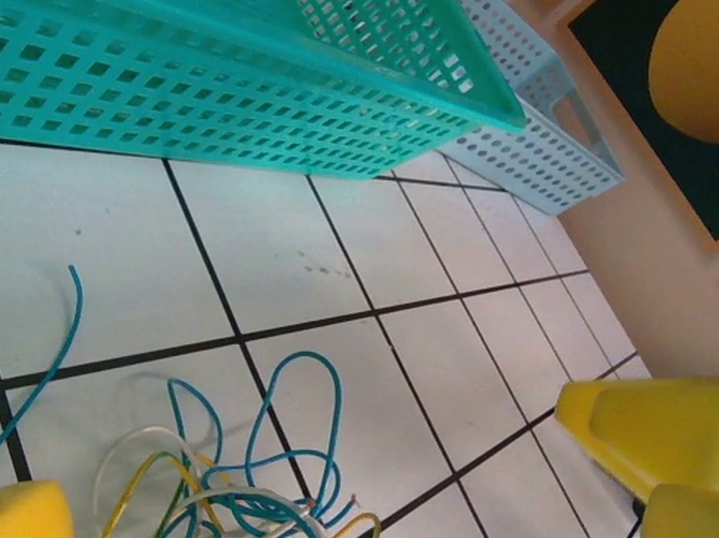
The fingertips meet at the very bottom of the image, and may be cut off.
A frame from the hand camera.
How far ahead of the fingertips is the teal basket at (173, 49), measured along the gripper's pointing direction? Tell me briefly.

It's 6 inches.

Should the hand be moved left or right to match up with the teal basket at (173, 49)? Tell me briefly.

I'm going with left.

